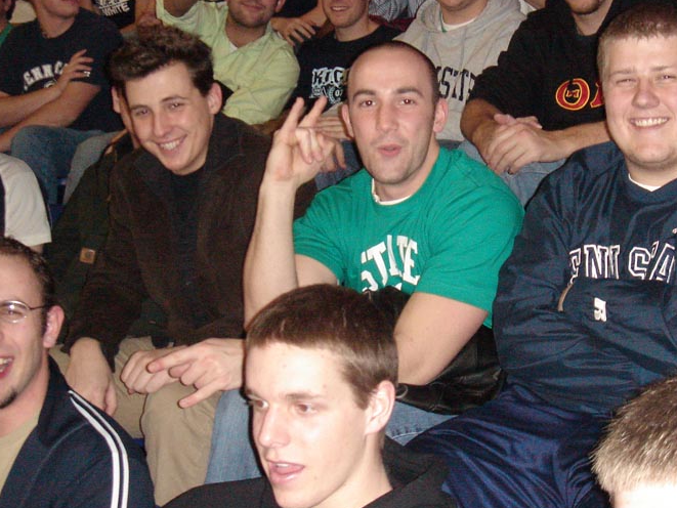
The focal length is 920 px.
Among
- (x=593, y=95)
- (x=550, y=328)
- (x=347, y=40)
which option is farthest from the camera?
(x=347, y=40)

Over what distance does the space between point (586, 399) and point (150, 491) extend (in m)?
1.05

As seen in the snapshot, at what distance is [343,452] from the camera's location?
1770 mm

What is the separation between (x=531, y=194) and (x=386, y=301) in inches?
29.8

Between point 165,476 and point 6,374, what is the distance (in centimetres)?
60

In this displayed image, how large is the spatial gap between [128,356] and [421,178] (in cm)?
128

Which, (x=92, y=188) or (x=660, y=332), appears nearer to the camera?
(x=660, y=332)

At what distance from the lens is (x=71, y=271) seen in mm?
3695

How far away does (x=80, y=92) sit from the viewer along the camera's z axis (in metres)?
4.82

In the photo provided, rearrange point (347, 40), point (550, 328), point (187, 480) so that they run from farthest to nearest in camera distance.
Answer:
1. point (347, 40)
2. point (187, 480)
3. point (550, 328)

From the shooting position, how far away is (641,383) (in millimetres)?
2068

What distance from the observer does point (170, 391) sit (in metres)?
2.74

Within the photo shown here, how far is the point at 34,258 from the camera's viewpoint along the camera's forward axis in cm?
256

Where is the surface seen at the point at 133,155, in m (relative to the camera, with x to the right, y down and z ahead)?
(-0.72, -0.35, 3.25)

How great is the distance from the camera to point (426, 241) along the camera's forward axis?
2543 mm

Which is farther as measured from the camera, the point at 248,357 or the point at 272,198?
the point at 272,198

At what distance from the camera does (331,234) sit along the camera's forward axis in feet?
9.04

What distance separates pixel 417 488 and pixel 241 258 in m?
1.34

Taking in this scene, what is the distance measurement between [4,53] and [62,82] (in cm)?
61

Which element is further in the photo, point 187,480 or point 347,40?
point 347,40

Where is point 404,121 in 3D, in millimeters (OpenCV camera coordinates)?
(186, -377, 2586)

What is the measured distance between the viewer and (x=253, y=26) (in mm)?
4985

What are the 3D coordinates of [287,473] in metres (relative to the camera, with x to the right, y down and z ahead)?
(-0.10, 0.41, 1.75)
